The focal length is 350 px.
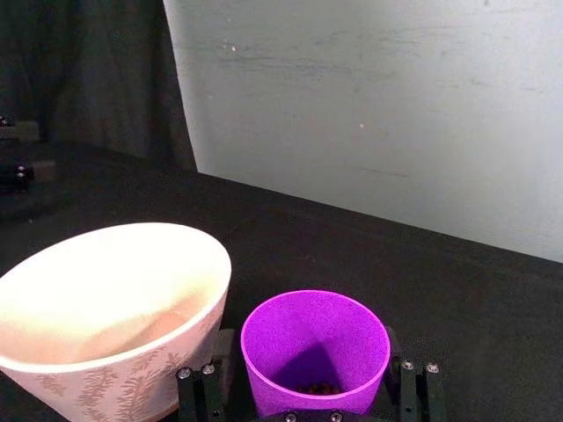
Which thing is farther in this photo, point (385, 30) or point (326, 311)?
point (385, 30)

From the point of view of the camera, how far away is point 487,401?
215 millimetres

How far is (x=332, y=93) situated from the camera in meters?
0.70

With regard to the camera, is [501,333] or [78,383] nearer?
[78,383]

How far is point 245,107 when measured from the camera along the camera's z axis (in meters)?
0.83

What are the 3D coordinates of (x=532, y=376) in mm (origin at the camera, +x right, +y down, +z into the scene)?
(168, 110, 229)

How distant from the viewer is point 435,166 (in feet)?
2.13

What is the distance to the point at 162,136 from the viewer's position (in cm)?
85.3

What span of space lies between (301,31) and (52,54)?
1.721ft

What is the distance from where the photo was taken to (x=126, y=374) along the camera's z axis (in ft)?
0.50

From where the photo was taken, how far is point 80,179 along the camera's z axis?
55.5cm

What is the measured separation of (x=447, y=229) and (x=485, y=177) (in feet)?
0.41

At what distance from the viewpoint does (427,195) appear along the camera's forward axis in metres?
0.68

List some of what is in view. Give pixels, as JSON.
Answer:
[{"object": "mung beans", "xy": [318, 389]}]

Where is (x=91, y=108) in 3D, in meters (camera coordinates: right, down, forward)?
(-0.445, -0.243, 0.809)

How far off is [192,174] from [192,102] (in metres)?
0.43

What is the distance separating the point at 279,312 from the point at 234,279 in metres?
0.17

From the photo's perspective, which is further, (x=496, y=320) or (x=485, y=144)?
(x=485, y=144)
